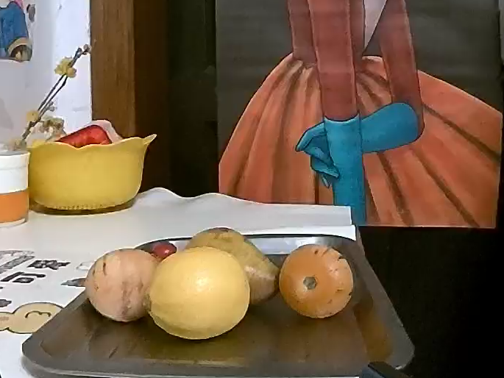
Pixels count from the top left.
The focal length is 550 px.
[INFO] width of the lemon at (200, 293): 0.06 m.
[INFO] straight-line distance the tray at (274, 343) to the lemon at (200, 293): 0.05 m.
